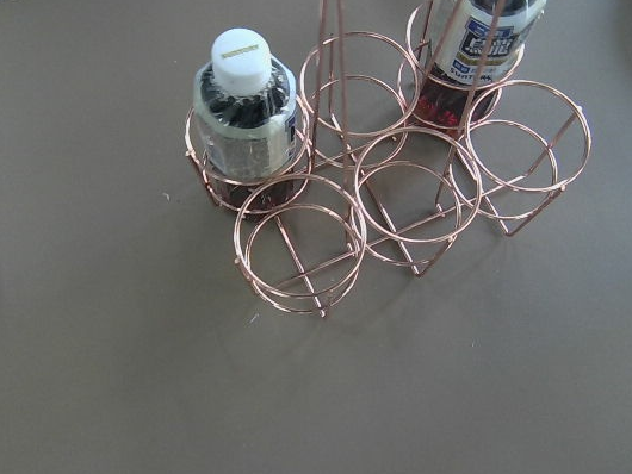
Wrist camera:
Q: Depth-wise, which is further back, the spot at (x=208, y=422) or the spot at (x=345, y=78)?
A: Farther: the spot at (x=345, y=78)
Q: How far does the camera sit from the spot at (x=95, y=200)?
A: It's about 49.4 centimetres away.
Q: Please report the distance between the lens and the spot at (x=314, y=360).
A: Somewhere near 45.1 centimetres.
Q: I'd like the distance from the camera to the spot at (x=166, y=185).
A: 49.8 centimetres from the camera.
